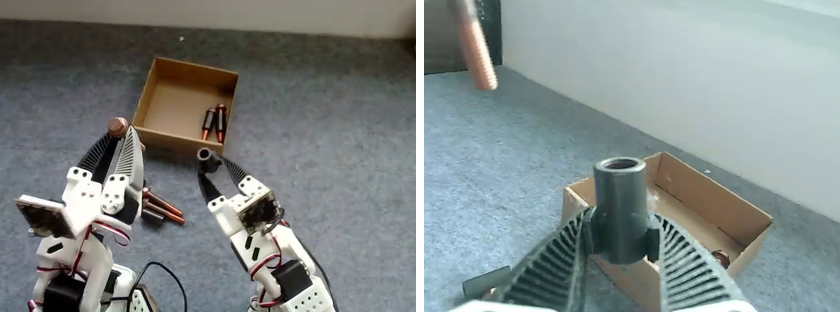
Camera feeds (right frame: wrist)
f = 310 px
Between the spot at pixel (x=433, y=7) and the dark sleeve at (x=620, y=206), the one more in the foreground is the dark sleeve at (x=620, y=206).
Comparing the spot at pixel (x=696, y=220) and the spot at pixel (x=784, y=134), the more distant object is the spot at pixel (x=784, y=134).
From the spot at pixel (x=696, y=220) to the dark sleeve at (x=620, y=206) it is 28.0 centimetres.
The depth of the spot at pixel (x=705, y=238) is 34.0 centimetres.
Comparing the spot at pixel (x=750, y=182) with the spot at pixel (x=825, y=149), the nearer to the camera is the spot at pixel (x=825, y=149).
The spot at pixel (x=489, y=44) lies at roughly 69.2 centimetres from the camera.
